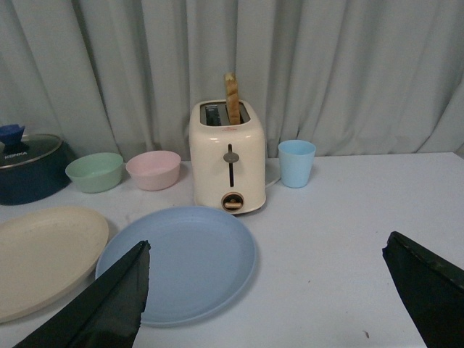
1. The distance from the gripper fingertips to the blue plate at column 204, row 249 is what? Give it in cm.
37.3 centimeters.
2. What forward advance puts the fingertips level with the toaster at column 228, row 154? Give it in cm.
33.8 centimeters.
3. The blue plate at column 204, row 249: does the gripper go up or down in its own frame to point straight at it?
Down.
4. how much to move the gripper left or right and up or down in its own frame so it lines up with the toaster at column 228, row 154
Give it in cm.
1.6 centimeters left; 12.7 centimeters down.
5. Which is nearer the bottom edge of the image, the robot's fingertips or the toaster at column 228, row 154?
The robot's fingertips.
